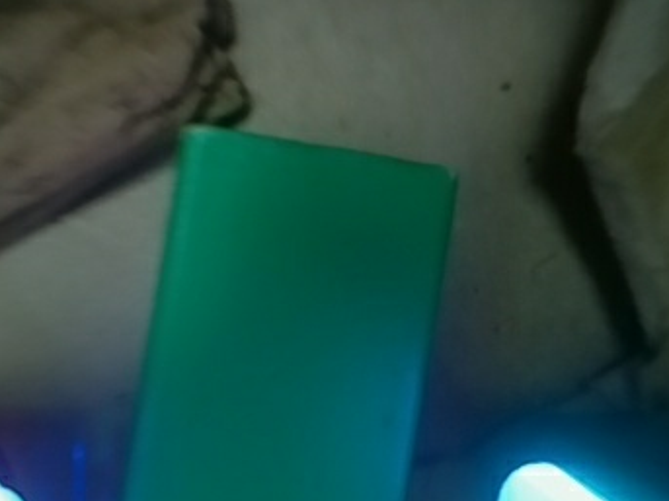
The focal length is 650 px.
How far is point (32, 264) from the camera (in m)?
0.078
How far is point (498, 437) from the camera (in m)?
0.081
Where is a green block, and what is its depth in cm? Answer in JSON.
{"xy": [283, 420], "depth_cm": 6.7}
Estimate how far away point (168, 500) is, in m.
0.067
